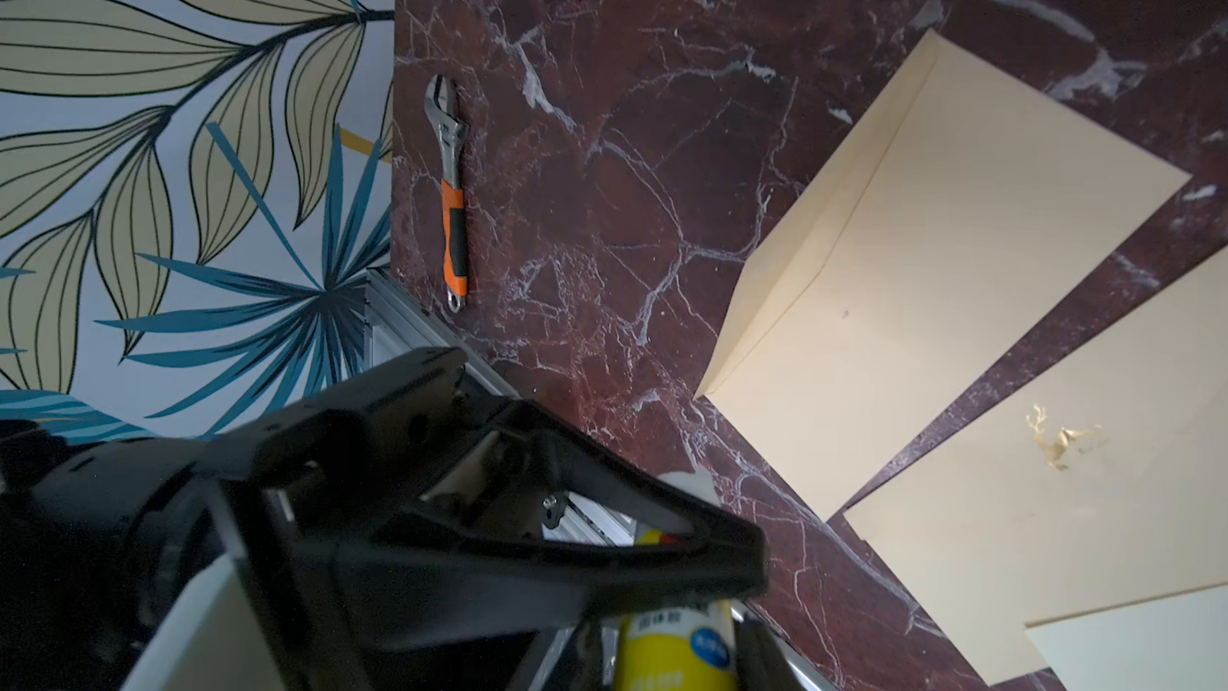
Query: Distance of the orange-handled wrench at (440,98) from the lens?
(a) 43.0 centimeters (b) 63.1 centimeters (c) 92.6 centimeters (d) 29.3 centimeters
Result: a
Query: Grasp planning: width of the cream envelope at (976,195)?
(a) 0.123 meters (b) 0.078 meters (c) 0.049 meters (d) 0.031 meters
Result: a
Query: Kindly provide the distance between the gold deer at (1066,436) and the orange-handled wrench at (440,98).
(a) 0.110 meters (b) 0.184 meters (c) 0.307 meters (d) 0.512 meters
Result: d
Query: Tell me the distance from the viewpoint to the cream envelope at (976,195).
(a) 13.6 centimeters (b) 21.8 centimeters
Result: b
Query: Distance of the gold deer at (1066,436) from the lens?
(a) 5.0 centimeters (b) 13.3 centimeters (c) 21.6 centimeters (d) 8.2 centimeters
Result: c
